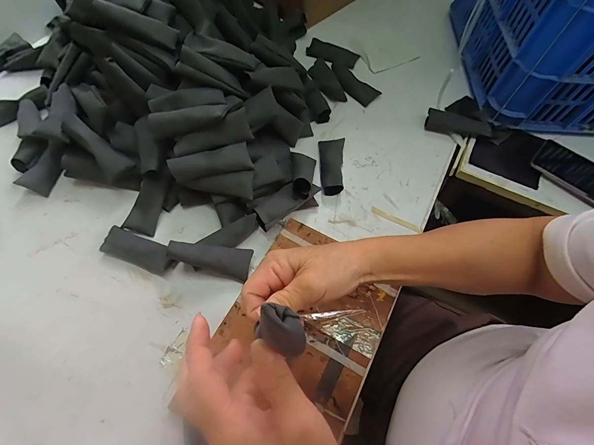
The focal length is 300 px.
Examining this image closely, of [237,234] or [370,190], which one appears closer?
[237,234]

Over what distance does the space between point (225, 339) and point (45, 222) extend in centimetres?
33.0

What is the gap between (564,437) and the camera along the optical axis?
0.182 metres

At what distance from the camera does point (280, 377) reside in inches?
7.17

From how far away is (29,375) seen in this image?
354mm

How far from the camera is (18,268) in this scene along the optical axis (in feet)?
1.354

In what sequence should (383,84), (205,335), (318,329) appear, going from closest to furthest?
1. (205,335)
2. (318,329)
3. (383,84)

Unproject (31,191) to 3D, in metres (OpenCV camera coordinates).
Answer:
(-0.411, -0.048, 0.465)

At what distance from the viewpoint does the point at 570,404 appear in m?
0.185

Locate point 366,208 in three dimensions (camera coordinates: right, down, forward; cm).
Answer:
(10.7, -2.2, 46.2)

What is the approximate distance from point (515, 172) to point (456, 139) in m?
0.105

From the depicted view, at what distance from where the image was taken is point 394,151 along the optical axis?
1.681 feet

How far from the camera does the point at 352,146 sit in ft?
1.670

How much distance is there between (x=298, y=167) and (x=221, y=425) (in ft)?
1.176

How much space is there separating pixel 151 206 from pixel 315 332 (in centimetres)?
29.3

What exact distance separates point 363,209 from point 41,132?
1.587 feet

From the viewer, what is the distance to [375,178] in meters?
0.487

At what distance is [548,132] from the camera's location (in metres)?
0.516

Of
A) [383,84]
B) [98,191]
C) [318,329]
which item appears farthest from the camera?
[383,84]

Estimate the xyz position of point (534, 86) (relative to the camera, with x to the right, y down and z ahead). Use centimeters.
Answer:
(35.5, -20.4, 44.9)

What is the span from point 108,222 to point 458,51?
28.12 inches

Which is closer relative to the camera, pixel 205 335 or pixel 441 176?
pixel 205 335

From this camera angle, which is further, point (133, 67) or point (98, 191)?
point (98, 191)
